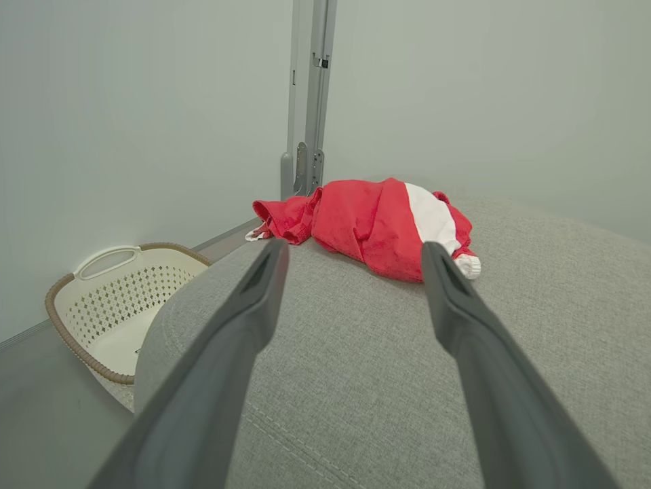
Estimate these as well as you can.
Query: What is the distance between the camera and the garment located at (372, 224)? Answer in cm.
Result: around 32.7 cm
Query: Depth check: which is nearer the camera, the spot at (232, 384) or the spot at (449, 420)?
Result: the spot at (232, 384)
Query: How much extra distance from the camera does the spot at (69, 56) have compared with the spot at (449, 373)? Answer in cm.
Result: around 22.0 cm
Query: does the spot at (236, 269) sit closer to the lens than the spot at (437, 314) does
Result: no
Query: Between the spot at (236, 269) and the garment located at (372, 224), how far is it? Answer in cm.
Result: around 14.2 cm
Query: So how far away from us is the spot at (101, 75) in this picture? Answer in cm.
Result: around 49.6 cm
